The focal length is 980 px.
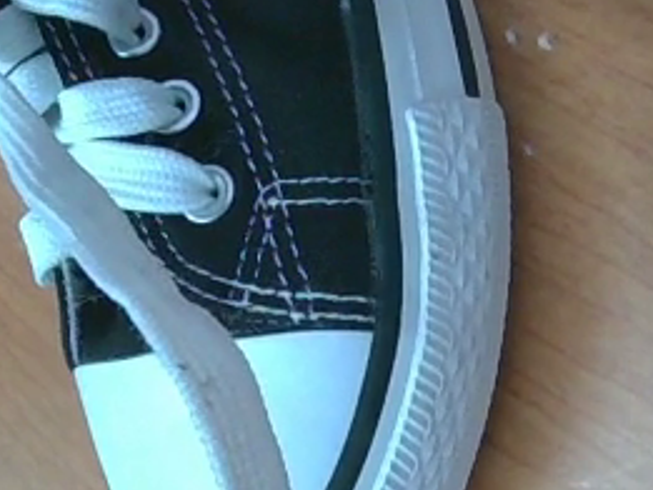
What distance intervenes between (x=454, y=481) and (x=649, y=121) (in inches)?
2.46

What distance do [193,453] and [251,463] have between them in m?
0.065

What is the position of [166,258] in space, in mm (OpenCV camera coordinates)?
(-27, 2, 161)

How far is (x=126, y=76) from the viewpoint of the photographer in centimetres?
16.9

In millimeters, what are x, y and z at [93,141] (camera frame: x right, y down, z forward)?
(-40, -17, 167)

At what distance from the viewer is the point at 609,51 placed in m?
0.154

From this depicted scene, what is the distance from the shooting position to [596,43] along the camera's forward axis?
15.5 cm

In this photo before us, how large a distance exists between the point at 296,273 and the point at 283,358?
0.044 ft

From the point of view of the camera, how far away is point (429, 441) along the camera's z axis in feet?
0.492

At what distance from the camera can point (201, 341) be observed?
0.103 metres

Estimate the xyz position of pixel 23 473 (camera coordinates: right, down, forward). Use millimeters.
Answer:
(-89, 67, 278)

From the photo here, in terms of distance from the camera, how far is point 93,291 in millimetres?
170

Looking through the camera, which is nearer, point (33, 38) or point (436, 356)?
point (436, 356)

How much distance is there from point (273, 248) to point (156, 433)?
1.54 inches

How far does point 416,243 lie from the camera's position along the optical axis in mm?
150

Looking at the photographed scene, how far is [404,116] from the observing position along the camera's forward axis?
15.2cm

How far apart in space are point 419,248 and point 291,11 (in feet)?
0.141

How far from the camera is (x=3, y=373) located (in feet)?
0.926
